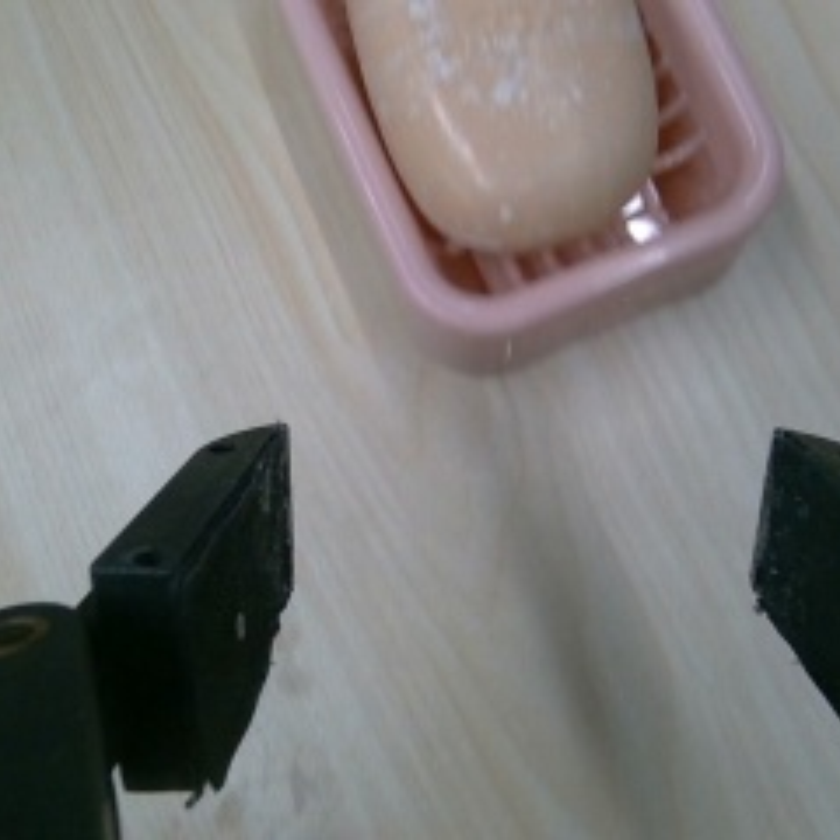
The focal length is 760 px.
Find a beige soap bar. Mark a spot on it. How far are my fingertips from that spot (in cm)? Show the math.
Where the fingertips would meet: at (509, 478), depth ≈ 11.2 cm
Beige soap bar: at (505, 78), depth ≈ 14.2 cm
Forward = object depth − fingertip depth = 14.2 − 11.2 = 3.0 cm
Right of the fingertips ≈ 0.2 cm
Down from the fingertips ≈ -7.3 cm
Straight-line distance = √(forward² + right² + down²) = √(3.0² + 0.2² + (-7.3)²) = 7.9 cm
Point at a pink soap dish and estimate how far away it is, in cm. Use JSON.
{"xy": [498, 306], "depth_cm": 14.7}
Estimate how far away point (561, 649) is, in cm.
17.3
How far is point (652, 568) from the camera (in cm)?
17.4
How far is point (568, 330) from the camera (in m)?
0.166
